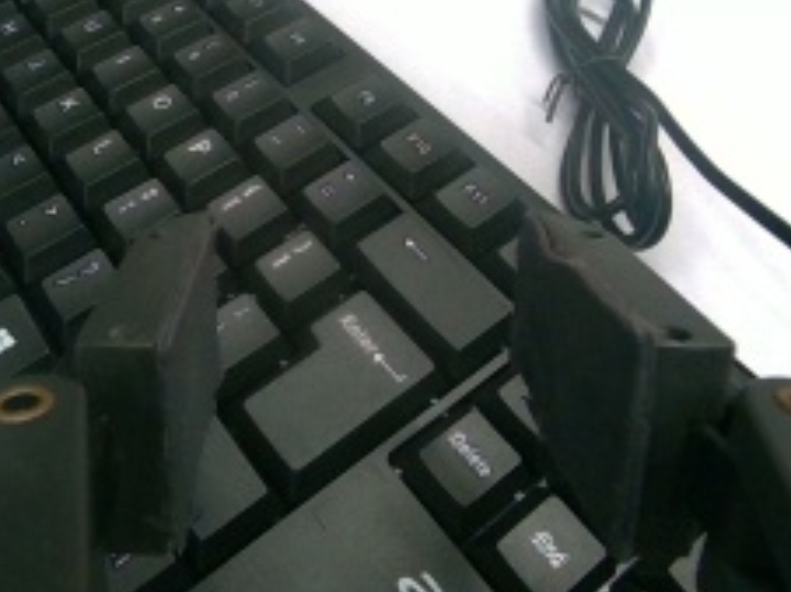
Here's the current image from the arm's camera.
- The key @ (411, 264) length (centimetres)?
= 3.5
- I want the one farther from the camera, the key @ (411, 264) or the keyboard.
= keyboard
